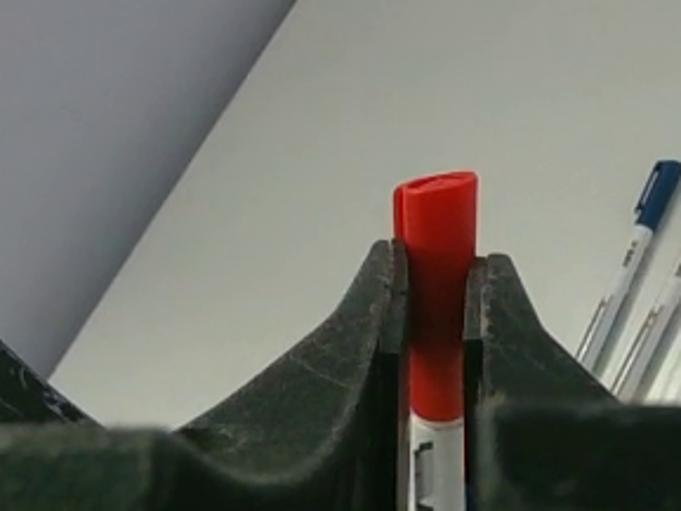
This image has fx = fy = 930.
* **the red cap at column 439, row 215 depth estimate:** 139 millimetres.
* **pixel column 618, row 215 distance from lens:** 480 millimetres.
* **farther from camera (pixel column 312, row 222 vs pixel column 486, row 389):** Pixel column 312, row 222.
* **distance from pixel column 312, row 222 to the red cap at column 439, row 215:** 532 millimetres.
